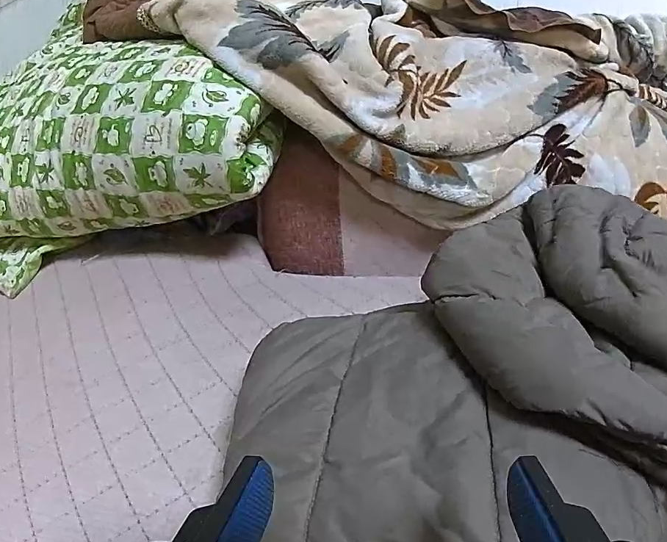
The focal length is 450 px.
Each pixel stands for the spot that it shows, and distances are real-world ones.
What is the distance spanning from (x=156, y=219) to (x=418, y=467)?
15.36 inches

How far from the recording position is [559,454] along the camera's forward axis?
0.158 meters

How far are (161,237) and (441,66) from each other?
1.271 feet

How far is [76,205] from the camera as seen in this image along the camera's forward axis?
43.2 cm

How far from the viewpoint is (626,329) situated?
0.189 m

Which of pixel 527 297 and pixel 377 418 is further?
pixel 527 297

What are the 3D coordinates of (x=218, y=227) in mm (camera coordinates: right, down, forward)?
(-141, -56, 546)

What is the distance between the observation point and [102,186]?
41.5cm

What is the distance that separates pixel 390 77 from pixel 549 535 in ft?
1.430

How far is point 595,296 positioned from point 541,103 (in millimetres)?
323

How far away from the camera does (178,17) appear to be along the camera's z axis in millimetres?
428

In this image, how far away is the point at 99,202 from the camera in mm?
430

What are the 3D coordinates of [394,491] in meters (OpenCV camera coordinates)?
(0.022, 0.085, 0.159)

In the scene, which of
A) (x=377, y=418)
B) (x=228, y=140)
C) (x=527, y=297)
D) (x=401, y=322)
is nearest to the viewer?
(x=377, y=418)

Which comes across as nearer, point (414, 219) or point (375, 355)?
point (375, 355)

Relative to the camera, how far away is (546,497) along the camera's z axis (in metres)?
0.083

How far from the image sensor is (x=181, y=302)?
42.4 cm

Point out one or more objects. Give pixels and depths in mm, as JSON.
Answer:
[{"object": "grey-brown padded jacket", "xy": [395, 443], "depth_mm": 180}, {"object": "pink quilted bed", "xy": [50, 385], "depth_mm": 318}, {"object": "beige leaf-print blanket", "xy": [505, 106], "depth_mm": 444}, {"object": "green-and-white checked pillow", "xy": [101, 142], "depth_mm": 397}]
